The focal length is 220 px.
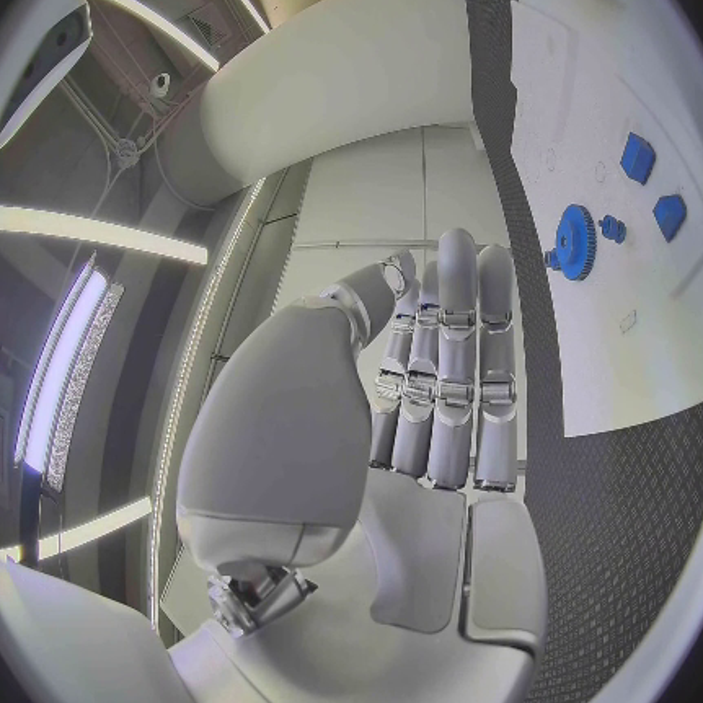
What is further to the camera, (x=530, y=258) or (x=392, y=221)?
(x=392, y=221)

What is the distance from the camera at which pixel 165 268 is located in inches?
51.15

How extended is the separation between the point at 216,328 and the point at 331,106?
136.2 centimetres

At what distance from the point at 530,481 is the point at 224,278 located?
1.769 metres

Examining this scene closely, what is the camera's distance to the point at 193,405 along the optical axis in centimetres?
124.4

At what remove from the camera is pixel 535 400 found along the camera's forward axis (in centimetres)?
28.1

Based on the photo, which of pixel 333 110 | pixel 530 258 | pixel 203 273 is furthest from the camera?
pixel 203 273

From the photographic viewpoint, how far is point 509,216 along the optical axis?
13.43 inches

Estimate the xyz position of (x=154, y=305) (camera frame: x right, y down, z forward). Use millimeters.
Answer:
(-1447, -253, 1234)

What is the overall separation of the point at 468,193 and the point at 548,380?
116.7 cm

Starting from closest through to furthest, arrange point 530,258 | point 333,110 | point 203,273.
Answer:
point 530,258 < point 333,110 < point 203,273

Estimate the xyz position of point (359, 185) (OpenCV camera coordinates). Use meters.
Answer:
(0.054, -0.859, 1.277)

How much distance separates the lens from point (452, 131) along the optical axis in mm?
1192

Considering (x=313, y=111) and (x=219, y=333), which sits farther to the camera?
(x=219, y=333)

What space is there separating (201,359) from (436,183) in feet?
5.713

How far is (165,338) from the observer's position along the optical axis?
4.151 ft

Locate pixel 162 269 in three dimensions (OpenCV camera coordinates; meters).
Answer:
(-1.440, -0.482, 1.280)

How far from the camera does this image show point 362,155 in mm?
1351

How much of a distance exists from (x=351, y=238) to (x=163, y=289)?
4.675 ft

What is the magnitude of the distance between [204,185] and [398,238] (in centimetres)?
153.0

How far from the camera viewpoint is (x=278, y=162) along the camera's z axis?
4.091 feet

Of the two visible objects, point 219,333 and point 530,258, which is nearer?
point 530,258

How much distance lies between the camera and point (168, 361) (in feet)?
3.890
